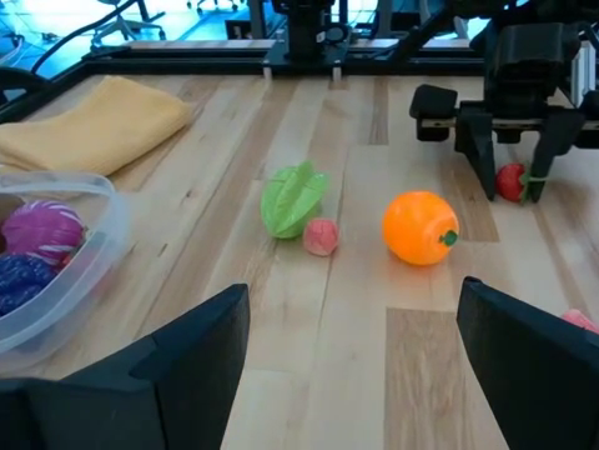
0.4 m — is the spot at pixel (307,216) closer than that to the camera? Answer yes or no.
Yes
The spot at pixel (110,368) — depth?
It's roughly 0.063 m from the lens.
Depth reading at the spot at pixel (162,244)?
About 0.350 m from the camera.
Does the spot at pixel (3,128) appear closer to the camera than the spot at pixel (532,326) in this picture? Answer yes or no.
No
